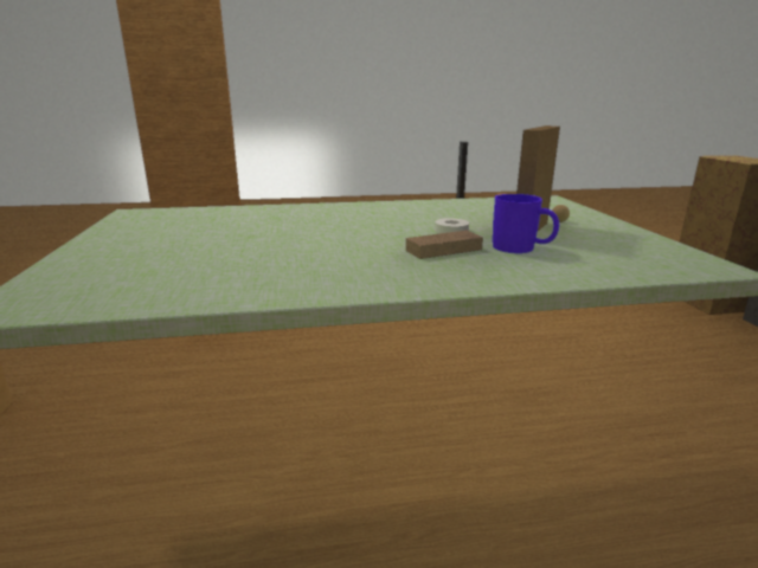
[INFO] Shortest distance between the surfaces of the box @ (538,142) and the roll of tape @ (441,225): 90 mm
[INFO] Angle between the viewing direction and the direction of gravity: 69 deg
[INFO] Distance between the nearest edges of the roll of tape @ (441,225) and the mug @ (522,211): 79 mm
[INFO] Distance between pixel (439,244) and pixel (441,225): 152 mm
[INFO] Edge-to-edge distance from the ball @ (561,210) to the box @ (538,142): 14 mm
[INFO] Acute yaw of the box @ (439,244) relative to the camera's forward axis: 65 deg
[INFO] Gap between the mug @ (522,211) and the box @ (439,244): 24 mm
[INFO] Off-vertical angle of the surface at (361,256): 90 deg
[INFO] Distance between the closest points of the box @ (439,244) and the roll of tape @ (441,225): 53 mm
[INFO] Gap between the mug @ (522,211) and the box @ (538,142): 19 mm
